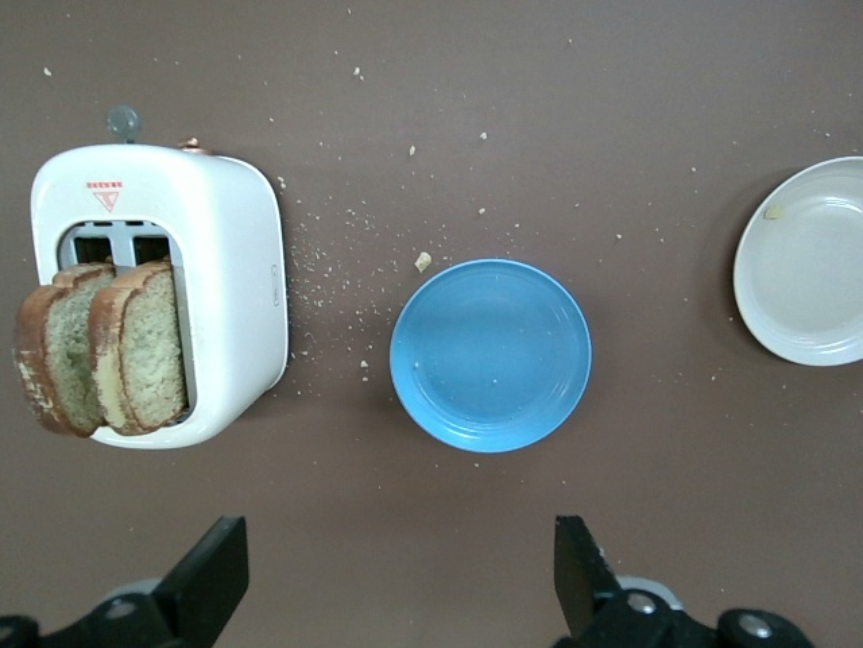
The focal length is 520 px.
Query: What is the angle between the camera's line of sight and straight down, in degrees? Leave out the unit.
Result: 13
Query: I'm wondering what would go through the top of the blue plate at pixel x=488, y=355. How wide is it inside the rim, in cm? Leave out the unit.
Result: 18.6
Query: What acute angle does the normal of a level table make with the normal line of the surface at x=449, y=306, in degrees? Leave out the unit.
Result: 9
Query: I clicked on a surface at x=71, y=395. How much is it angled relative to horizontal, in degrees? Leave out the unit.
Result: 89
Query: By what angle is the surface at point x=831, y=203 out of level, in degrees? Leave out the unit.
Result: 1
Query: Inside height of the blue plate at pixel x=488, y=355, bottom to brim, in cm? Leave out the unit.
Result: 1.9
